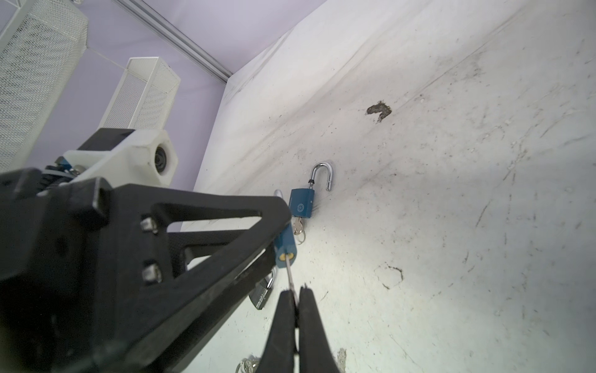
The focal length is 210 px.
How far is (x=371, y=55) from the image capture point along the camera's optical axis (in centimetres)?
28.5

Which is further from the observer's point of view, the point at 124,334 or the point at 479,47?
the point at 479,47

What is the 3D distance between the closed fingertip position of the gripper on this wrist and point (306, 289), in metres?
0.010

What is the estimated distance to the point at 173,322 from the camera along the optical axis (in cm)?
6.9

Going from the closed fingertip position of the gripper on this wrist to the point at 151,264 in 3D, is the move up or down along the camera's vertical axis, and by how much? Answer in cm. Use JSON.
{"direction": "up", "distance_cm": 2.2}

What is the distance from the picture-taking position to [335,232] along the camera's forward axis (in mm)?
238

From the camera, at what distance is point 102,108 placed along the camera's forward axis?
0.490 metres

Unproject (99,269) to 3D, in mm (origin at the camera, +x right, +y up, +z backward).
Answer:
(-65, -28, -70)

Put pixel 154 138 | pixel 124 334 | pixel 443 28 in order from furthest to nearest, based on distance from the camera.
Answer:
pixel 443 28, pixel 154 138, pixel 124 334

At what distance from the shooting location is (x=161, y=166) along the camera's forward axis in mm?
153

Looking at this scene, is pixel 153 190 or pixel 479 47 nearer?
pixel 153 190

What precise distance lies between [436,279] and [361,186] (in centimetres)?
10.3

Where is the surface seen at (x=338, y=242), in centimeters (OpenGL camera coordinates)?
(4.8, -6.4, -23.2)

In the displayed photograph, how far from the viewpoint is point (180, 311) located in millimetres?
70

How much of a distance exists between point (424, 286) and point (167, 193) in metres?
0.192

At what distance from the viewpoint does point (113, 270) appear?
0.231 ft

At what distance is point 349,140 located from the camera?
0.872 ft

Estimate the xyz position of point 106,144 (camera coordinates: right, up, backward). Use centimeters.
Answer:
(-12.1, 2.2, -13.4)

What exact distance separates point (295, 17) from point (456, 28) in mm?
381

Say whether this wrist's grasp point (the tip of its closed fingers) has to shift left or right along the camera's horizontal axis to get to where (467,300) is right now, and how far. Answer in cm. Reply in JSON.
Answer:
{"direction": "right", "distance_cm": 12.4}

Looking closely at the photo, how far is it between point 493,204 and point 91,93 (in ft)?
2.358

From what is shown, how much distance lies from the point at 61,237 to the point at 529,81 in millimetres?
289

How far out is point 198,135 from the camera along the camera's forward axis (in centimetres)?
65.0

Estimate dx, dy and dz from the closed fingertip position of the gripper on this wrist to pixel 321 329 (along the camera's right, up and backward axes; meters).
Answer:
(0.010, 0.003, 0.023)

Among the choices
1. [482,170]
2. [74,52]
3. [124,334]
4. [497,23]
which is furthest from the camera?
[74,52]

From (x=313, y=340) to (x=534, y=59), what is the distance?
24.9 cm
